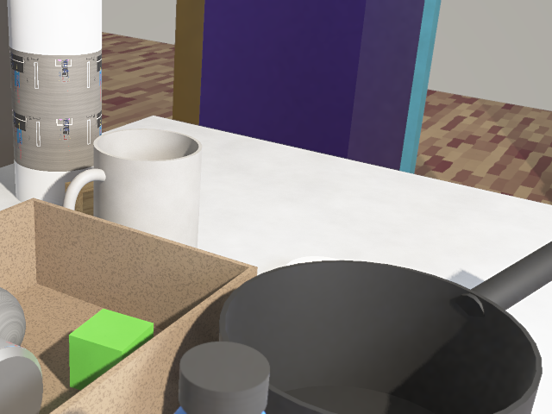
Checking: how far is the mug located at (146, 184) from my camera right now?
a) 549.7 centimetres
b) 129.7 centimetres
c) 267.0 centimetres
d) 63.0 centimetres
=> d
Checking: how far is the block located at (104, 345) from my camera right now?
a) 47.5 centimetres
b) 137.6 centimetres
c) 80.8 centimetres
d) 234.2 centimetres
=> a
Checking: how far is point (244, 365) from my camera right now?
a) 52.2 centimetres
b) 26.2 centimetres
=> b
